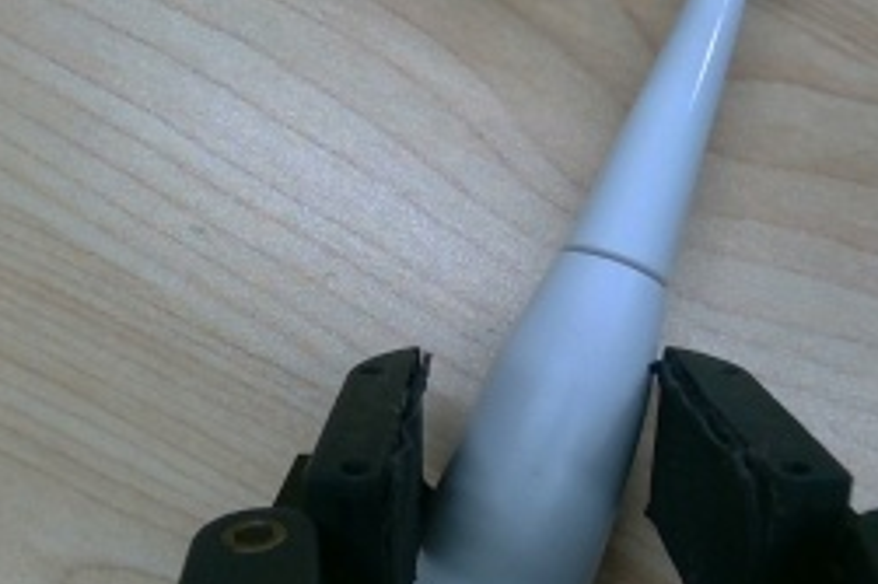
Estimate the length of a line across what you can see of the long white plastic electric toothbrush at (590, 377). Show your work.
Real size ≈ 1.7 cm
Opposite edges: (509, 343), (644, 400)
Size in the image = √((644 - 509)² + (400 - 343)²) = 147 px
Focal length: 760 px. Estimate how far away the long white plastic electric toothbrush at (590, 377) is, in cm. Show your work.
Depth = focal length · real size / size in the image = 760 · 1.7 / 147 = 8.8 cm
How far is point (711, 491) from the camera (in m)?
0.08
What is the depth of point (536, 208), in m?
0.12
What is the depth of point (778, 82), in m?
0.12
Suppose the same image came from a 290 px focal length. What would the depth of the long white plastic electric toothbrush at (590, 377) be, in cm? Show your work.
Depth = focal length · real size / size in the image = 290 · 1.7 / 147 = 3.4 cm
